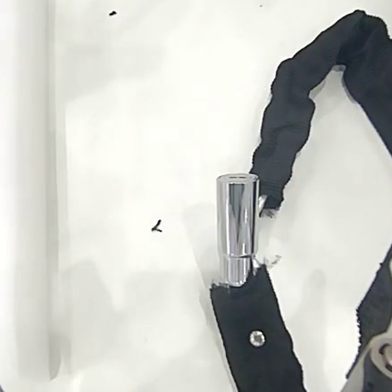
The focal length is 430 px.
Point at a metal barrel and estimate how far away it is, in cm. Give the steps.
Position in the image: (238, 228)
Endpoints: (235, 287), (239, 174)
Span in pixels = sqrt((239 - 235)^2 + (287 - 174)^2) = 113 px
Actual span ≈ 5.1 cm
Distance from the camera = focal length * actual span / span in pixels = 430 * 5.1 / 113 = 19.4 cm
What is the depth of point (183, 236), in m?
0.223
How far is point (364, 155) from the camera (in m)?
0.232
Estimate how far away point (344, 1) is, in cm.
26.5
